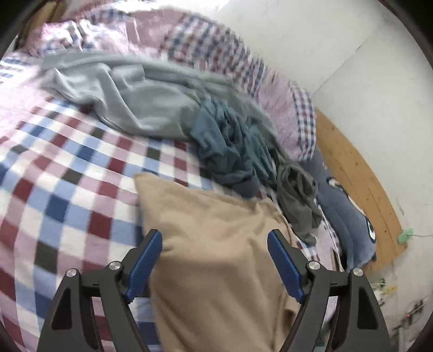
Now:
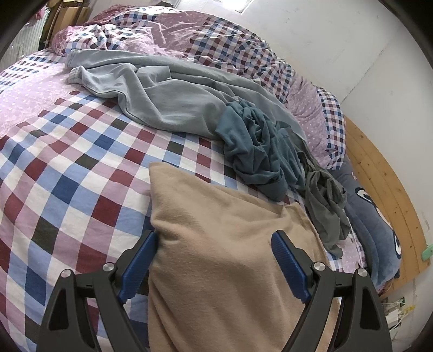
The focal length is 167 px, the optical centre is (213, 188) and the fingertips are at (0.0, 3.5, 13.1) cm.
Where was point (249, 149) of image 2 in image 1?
[223, 151]
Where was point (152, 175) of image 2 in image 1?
[139, 187]
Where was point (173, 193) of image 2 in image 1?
[160, 203]
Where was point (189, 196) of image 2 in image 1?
[175, 204]
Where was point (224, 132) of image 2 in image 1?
[198, 135]
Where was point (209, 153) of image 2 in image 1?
[185, 156]
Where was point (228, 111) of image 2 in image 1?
[201, 113]
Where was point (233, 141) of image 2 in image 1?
[207, 144]
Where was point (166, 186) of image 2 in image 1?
[152, 197]
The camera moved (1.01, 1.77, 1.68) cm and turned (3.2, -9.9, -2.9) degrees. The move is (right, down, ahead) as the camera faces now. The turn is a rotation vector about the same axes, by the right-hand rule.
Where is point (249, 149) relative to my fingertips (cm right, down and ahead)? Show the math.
Match in image 1: (223, 151)
Lens distortion: too large to triangulate
Depth by eye: about 26.7 cm
Right of the camera: about 6.0 cm
Down from the camera: about -6.5 cm
From the fingertips = (right, down, depth) - fingertips = (6.0, -6.5, 26.7) - (0.0, 3.5, 13.1) = (6.0, -10.0, 13.6) cm
Between the fingers? no
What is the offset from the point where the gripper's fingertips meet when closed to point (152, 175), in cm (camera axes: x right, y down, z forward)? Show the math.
Match in image 1: (139, 187)
Lens distortion: too large to triangulate
Depth by eye: about 14.7 cm
Right of the camera: about -5.6 cm
Down from the camera: about -1.2 cm
From the fingertips = (right, down, depth) - fingertips = (-5.6, -1.2, 14.7) - (0.0, 3.5, 13.1) = (-5.6, -4.7, 1.6) cm
Between the fingers? no
